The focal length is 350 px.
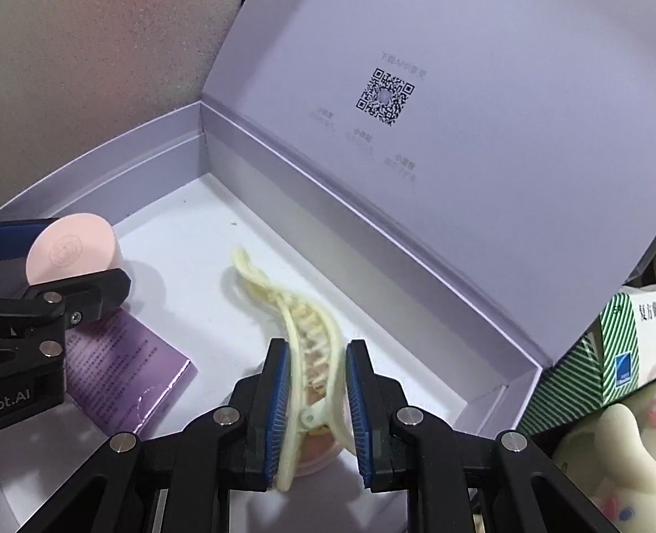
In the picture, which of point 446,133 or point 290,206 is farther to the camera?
point 290,206

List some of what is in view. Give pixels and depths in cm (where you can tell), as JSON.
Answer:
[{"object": "round pink compact", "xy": [70, 251], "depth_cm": 12.6}, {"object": "open lavender box", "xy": [101, 155], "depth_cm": 15.0}, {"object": "cream plush toy", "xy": [650, 463]}, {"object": "purple booklet", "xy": [129, 351], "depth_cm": 13.0}, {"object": "green striped carton", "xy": [605, 357], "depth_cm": 9.0}]

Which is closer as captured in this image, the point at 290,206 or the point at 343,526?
the point at 343,526

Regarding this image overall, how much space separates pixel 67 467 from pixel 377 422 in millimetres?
148

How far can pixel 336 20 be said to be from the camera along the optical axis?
125mm

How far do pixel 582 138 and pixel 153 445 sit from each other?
15.3cm

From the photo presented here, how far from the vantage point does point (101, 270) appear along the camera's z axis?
0.126 meters

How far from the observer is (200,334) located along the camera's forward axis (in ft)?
0.518

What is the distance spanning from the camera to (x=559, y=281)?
100 mm

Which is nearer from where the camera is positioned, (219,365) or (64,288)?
(64,288)

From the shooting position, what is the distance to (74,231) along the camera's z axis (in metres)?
0.131

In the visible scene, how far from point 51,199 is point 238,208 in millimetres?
114

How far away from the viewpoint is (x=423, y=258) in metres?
0.128

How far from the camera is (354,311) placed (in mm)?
173

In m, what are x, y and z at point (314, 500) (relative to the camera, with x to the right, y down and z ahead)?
(-0.005, 0.099, 0.122)

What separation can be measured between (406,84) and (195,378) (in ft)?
0.505

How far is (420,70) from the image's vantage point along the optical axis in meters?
0.112

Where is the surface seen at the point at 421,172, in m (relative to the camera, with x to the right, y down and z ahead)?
(0.035, -0.035, 0.121)
